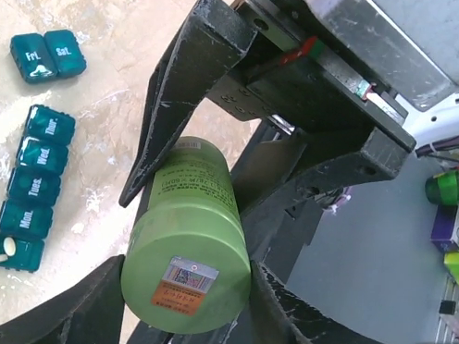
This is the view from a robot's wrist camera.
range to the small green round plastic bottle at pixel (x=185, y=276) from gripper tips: 0.7 in
